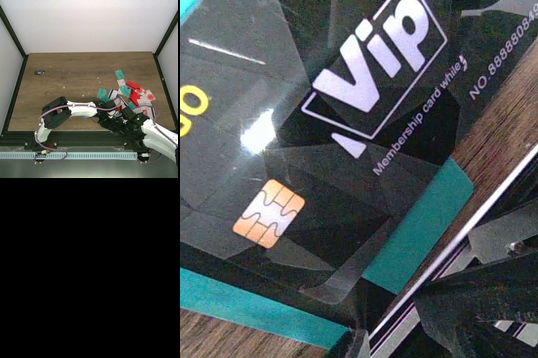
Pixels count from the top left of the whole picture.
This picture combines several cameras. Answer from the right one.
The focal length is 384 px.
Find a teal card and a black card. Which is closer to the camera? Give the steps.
Teal card: at (415, 232), depth ≈ 9.3 cm
Black card: at (289, 121), depth ≈ 6.3 cm
Depths: 6.3 < 9.3
Closer to the camera: black card
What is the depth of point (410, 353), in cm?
13.8
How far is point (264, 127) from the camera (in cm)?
6.1
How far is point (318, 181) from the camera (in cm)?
7.1
